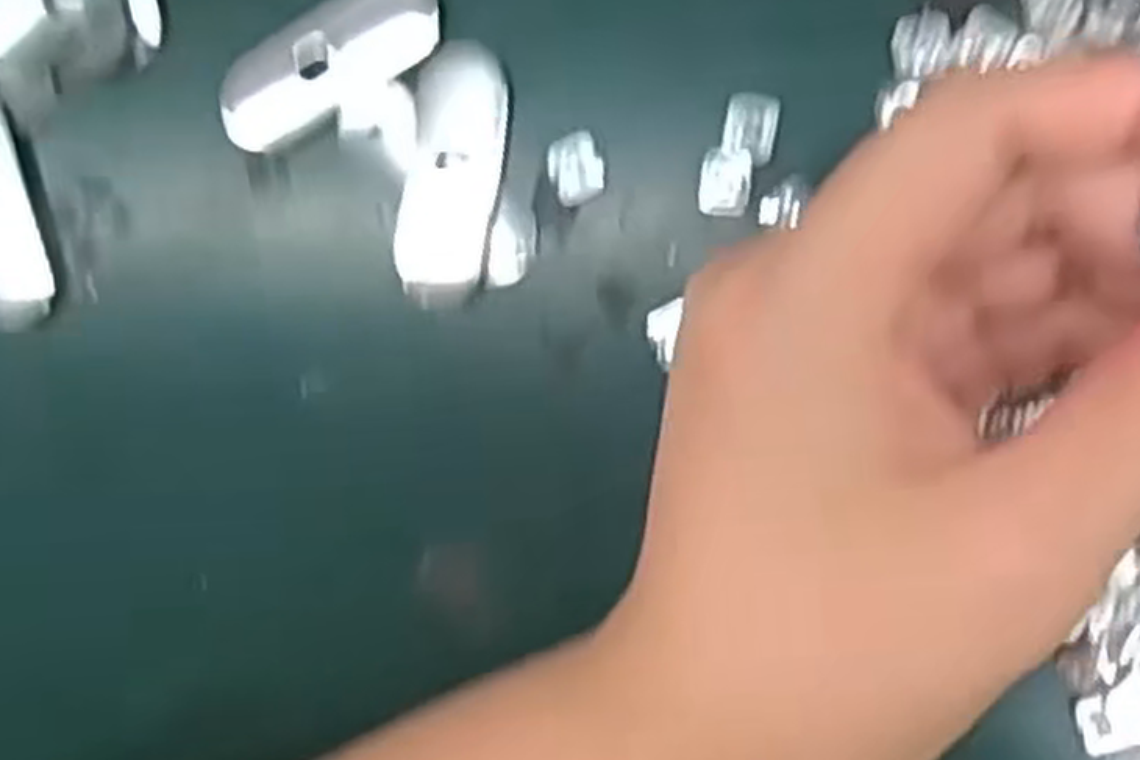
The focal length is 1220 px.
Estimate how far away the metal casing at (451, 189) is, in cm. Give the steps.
Endpoints: (472, 42), (433, 304)
Actual span: about 5.5 cm
Apparent span = sqrt((472 - 433)^2 + (304 - 42)^2) = 265 px
Depth = focal length * actual span / apparent span = 1220 * 5.5 / 265 = 25.3 cm
